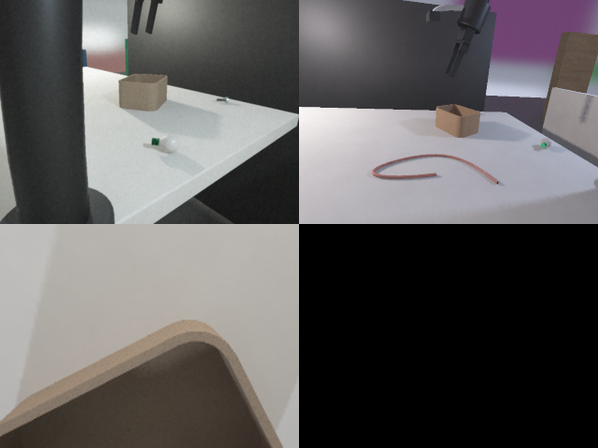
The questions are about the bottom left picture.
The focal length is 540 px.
**Question:** How far do you reckon the spot at [118, 320] is from the spot at [13, 366]?
A. 6.2 centimetres
B. 3.9 centimetres
**Answer:** A

**Question:** How far is the spot at [13, 366] from where the picture was taken?
A. 15.0 centimetres
B. 3.5 centimetres
C. 7.3 centimetres
D. 30.8 centimetres
**Answer:** D

**Question:** Work out how far the spot at [58, 349] is from the camera's viewpoint.
A. 65.2 centimetres
B. 30.6 centimetres
C. 295.5 centimetres
D. 138.8 centimetres
**Answer:** B

**Question:** Quick one: depth of the spot at [86, 258]?
A. 30.0 centimetres
B. 62.5 centimetres
**Answer:** A

**Question:** Estimate the distance from the camera to the spot at [285, 260].
A. 16.9 centimetres
B. 29.8 centimetres
**Answer:** B

